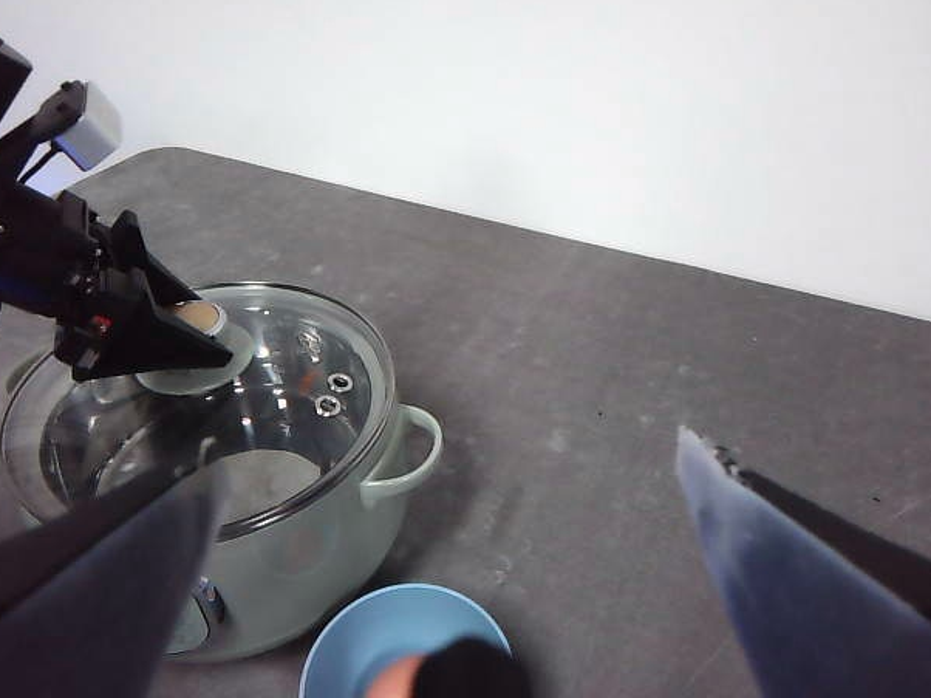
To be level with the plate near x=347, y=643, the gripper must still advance 20.3 centimetres.
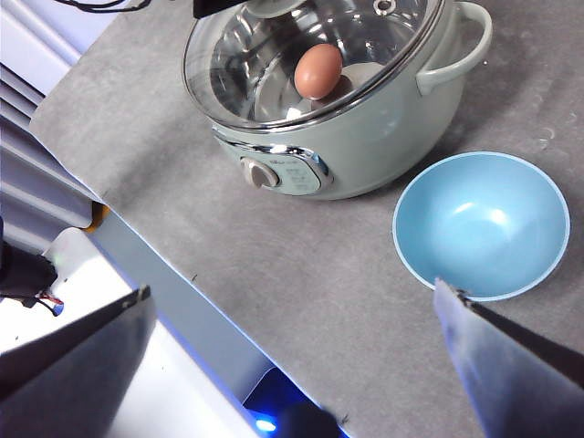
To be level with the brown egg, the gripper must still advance 30.2 centimetres.
